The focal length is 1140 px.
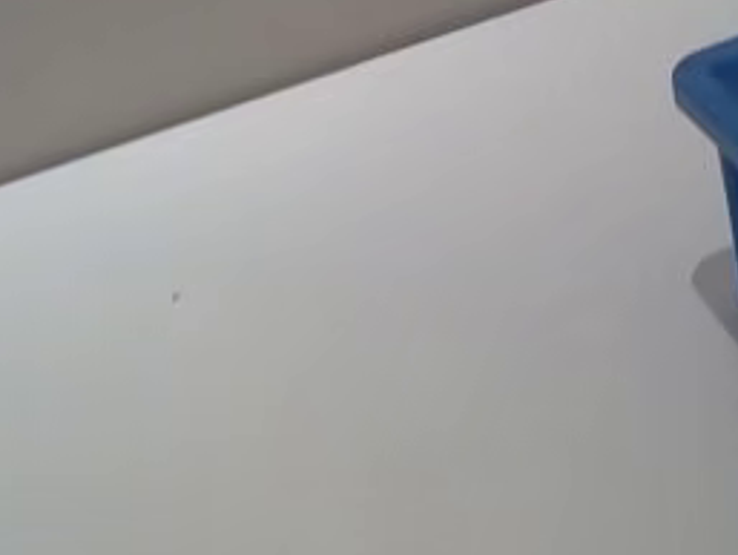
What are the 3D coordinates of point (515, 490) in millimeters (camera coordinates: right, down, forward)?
(37, 53, 284)

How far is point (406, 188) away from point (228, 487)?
0.131 metres

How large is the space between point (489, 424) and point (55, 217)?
0.670 feet

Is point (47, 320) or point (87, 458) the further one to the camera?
point (47, 320)

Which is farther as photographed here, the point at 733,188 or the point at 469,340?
the point at 469,340

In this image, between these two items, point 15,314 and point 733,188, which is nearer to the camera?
point 733,188

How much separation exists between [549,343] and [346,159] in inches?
5.09

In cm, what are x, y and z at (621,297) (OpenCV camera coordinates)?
(7.4, 0.6, 32.8)

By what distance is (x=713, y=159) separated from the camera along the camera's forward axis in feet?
1.208

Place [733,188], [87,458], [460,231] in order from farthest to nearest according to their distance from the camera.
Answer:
[460,231], [87,458], [733,188]

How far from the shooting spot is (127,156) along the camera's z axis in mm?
457

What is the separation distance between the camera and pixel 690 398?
28.9 cm

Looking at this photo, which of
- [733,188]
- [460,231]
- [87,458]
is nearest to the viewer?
[733,188]

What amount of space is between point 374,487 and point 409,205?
119 mm

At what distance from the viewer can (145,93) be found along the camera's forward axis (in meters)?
0.489

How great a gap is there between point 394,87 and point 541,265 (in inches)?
5.23

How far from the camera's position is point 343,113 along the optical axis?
44.5 centimetres

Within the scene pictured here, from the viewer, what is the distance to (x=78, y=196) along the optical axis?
0.441 meters

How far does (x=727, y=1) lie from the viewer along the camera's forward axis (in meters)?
0.446

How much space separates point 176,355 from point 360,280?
0.059 m

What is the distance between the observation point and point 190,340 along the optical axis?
35.6 cm

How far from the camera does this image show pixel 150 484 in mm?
312

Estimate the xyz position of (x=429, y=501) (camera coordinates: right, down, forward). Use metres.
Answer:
(0.016, 0.056, 0.288)
